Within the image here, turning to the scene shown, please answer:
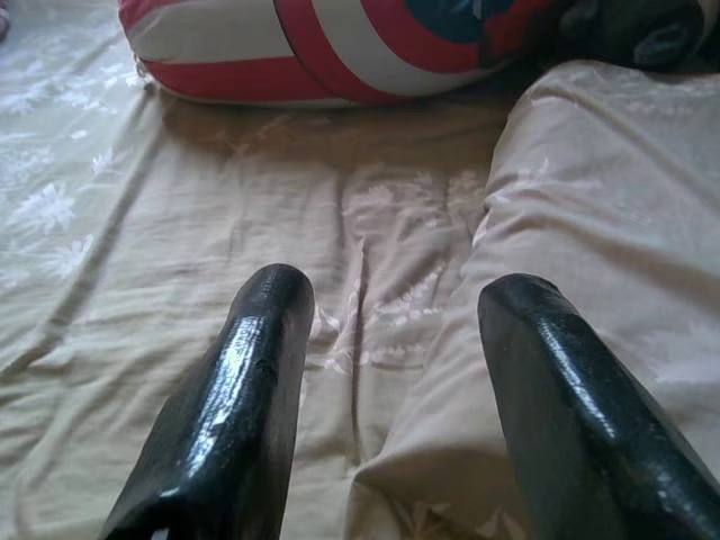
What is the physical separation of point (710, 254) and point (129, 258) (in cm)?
56.5

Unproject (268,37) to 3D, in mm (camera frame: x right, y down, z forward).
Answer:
(-119, -300, 581)

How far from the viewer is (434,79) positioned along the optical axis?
626mm

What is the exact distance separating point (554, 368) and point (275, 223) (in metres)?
0.50

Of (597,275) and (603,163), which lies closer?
(597,275)

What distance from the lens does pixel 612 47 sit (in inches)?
22.42

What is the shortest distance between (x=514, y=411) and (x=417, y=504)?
0.894 ft

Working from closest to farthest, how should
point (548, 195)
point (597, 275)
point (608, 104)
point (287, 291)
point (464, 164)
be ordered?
point (287, 291) < point (597, 275) < point (548, 195) < point (608, 104) < point (464, 164)

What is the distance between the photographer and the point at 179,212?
560mm

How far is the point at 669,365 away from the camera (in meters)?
0.30

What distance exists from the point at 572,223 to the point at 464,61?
0.34 metres

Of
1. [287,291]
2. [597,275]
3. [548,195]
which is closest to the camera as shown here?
[287,291]

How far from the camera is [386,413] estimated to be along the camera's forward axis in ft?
1.29

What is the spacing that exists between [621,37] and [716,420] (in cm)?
49.4

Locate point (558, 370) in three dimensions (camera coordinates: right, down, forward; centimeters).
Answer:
(3.0, 1.5, 6.8)

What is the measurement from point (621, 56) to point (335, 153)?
38.7 centimetres

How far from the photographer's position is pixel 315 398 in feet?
1.31

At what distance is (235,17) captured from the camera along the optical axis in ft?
1.89

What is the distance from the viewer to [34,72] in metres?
0.78

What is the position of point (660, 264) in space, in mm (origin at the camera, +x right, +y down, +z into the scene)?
(235, -4, 350)

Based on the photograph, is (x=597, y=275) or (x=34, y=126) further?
(x=34, y=126)

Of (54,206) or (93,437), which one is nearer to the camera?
(93,437)

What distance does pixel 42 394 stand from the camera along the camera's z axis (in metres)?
0.41
